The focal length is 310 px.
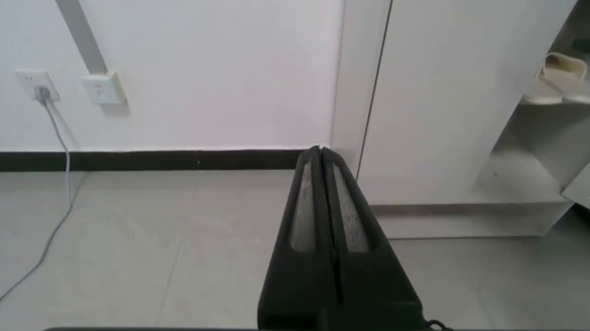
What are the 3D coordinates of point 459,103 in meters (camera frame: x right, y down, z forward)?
(0.288, -0.110, 0.536)

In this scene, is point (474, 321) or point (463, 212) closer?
point (474, 321)

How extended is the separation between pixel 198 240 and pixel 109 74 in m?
0.471

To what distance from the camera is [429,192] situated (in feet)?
2.232

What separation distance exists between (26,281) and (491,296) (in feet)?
3.560

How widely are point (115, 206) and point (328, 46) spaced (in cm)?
72.2

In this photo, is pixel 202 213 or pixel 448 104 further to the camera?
pixel 202 213

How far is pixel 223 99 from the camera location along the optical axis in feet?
2.714

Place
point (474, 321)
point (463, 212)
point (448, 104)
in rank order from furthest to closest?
1. point (463, 212)
2. point (474, 321)
3. point (448, 104)

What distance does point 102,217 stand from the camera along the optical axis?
2.707 ft

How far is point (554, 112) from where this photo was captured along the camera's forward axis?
0.746 m

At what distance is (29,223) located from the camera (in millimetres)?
806

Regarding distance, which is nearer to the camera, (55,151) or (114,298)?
(114,298)

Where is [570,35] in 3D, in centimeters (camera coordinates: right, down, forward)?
(63.7, -30.1, 70.2)

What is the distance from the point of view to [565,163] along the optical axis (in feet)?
2.355

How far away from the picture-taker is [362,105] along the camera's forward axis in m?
0.534

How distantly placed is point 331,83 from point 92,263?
2.464 feet

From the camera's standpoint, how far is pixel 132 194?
882 mm

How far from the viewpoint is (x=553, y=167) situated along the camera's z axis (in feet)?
2.475

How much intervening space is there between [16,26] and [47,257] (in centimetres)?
54.7

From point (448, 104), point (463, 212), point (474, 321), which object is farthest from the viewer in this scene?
point (463, 212)

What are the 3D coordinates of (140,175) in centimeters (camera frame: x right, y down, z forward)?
(-48.1, 3.3, 93.6)

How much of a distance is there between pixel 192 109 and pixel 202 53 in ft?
0.536
